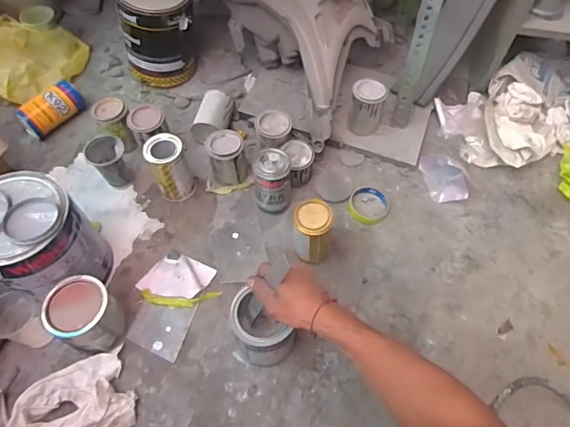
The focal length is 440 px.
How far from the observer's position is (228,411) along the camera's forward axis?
29.02 inches

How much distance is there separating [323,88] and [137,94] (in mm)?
493

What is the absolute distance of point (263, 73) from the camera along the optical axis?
110.6 cm

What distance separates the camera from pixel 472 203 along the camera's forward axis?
95.2 centimetres

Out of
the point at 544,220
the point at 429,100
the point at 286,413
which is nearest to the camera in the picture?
the point at 286,413

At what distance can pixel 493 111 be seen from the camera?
998 millimetres

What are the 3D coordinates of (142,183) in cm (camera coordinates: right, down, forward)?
(-30.6, -6.7, 97.8)

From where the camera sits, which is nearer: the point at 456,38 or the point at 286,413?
the point at 286,413

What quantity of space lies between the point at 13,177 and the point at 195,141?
390 millimetres

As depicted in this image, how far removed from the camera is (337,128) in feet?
3.319

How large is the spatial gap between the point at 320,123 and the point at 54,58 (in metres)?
0.711

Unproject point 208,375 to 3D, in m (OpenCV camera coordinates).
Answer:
(-0.129, 0.274, 0.769)

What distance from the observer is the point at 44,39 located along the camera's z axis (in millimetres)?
1144

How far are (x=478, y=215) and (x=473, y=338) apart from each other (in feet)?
0.915

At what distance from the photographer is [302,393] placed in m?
0.747

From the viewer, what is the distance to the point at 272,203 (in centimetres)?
90.3

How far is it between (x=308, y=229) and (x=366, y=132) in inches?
13.86

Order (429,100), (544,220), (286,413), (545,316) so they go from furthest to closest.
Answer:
1. (429,100)
2. (544,220)
3. (545,316)
4. (286,413)

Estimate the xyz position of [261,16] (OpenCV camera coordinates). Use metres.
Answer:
(-0.051, -0.448, 1.002)

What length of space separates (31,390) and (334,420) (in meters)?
0.487

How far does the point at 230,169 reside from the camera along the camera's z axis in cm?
92.3

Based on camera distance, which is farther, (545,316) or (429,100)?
(429,100)

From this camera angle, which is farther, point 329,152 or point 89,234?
point 329,152
